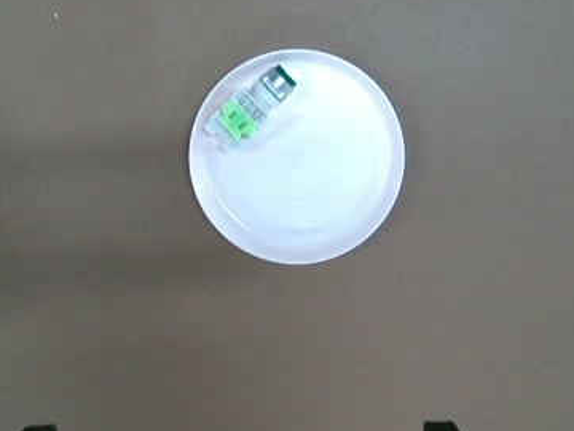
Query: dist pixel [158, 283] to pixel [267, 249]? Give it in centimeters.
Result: About 10.8 cm, straight-line.
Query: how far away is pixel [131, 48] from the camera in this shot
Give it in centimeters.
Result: It's roughly 53.0 cm from the lens.
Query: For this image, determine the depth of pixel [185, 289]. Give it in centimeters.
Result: I'd estimate 57.4 cm.
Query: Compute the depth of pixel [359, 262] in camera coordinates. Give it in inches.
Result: Maybe 22.2 in.
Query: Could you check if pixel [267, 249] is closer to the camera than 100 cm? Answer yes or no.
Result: yes
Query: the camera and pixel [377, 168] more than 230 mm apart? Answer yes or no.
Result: yes
